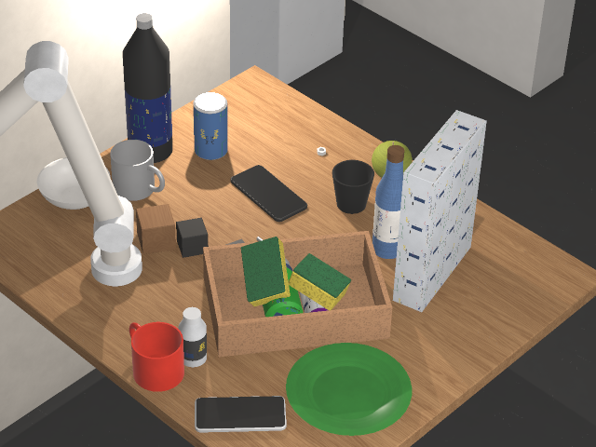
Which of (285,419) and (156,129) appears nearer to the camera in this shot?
(285,419)

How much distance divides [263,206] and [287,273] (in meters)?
0.255

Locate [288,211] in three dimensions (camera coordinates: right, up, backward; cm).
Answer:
(-1.8, 2.2, -303.1)

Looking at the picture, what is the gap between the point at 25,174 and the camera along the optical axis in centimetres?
316.8

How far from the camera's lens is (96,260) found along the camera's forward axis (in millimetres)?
2879

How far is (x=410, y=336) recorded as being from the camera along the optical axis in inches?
110.30

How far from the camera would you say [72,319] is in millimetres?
2814

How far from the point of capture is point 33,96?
8.514ft

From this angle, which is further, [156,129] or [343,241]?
[156,129]

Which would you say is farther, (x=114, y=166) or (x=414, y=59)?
(x=414, y=59)

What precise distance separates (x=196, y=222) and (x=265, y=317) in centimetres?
26.6

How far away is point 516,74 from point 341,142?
1.389m

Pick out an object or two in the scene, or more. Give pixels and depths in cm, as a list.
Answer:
- mug (134, 169): 300.9 cm
- cube (155, 229): 291.1 cm

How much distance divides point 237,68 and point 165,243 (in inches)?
56.05

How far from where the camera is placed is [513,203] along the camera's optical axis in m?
4.134

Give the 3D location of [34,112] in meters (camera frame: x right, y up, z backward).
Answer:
(-0.507, 0.214, -3.100)

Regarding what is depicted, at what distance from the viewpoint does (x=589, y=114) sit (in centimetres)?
442.7

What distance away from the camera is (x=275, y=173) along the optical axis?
3.129m
